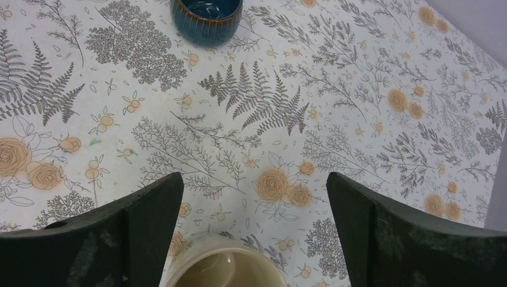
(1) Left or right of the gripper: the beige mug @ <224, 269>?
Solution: Left
